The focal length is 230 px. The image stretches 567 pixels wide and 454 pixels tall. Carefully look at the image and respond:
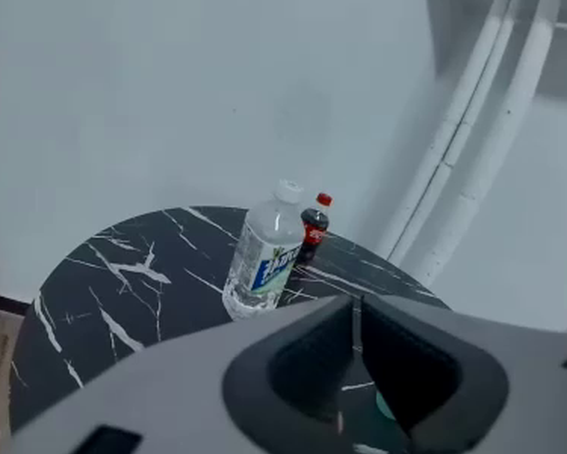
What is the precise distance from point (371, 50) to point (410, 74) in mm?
254

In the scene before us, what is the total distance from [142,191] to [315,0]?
0.779m

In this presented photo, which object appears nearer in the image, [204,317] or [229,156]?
[204,317]

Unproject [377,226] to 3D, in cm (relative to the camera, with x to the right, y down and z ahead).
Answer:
(40.0, 0.5, 93.1)

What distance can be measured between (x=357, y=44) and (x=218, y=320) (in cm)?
88.2

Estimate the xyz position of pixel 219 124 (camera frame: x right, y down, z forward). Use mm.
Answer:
(-198, -291, 643)

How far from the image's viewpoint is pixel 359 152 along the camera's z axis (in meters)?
0.871

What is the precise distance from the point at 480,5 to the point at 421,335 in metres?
1.468

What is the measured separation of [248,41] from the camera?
528 mm

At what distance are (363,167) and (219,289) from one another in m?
0.796

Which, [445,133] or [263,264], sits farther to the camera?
[445,133]

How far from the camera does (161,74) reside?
511mm

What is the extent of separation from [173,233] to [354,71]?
76.2cm

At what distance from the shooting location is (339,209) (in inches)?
39.19

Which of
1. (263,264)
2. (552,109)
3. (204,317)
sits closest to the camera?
(263,264)

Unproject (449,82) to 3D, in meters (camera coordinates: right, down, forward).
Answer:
(0.737, -0.659, 0.721)

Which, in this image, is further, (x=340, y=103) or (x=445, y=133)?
(x=340, y=103)

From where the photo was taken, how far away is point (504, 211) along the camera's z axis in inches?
22.15

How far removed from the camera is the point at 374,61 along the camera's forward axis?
26.28 inches

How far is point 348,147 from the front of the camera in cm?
84.2

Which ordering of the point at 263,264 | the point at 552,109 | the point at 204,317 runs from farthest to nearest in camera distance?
the point at 552,109 > the point at 204,317 > the point at 263,264

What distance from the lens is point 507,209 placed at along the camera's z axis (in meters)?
0.553

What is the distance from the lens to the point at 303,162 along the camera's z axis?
813 mm
